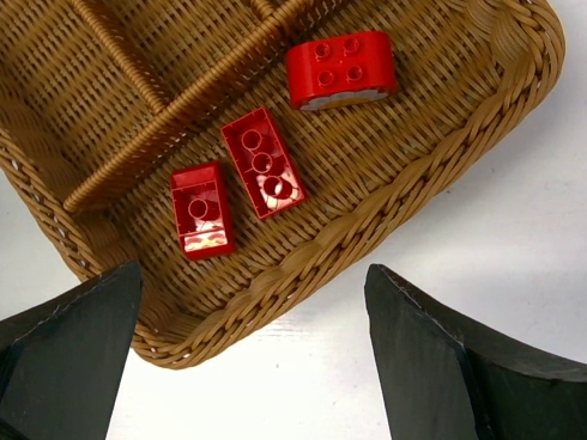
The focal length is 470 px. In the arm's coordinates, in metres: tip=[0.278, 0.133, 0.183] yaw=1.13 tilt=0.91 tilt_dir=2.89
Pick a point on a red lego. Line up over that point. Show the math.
Red lego: at (345, 69)
Where the gripper would land: (312, 252)
Offset right in the image: about 0.018 m
Offset up in the image: about 0.102 m
Image right, in the arm's axes = (cos(yaw), sin(yaw)) = (cos(1.13), sin(1.13)) = (0.427, 0.904)
Image up, in the arm's axes = (-sin(yaw), cos(yaw)) = (-0.904, 0.427)
Move = offset right * image right + offset up * image up = 0.018 * (0.427, 0.904) + 0.102 * (-0.904, 0.427) = (-0.085, 0.060) m
New position = tip + move = (0.278, 0.133) + (-0.085, 0.060) = (0.193, 0.193) m
Length of the move = sqrt((-0.085)^2 + 0.060^2) = 0.104 m
Lined up to begin with (within 0.02 m)? 0.104 >= 0.02, so no
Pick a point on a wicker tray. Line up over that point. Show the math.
Wicker tray: at (36, 12)
Where the gripper would land: (312, 252)
Offset right in the image: about -0.211 m
Offset up in the image: about 0.173 m
Image right, in the arm's axes = (cos(yaw), sin(yaw)) = (cos(1.13), sin(1.13)) = (0.427, 0.904)
Image up, in the arm's axes = (-sin(yaw), cos(yaw)) = (-0.904, 0.427)
Move = offset right * image right + offset up * image up = -0.211 * (0.427, 0.904) + 0.173 * (-0.904, 0.427) = (-0.246, -0.117) m
New position = tip + move = (0.278, 0.133) + (-0.246, -0.117) = (0.032, 0.016) m
Length of the move = sqrt((-0.246)^2 + (-0.117)^2) = 0.272 m
Lined up to begin with (within 0.02 m)? 0.272 >= 0.02, so no
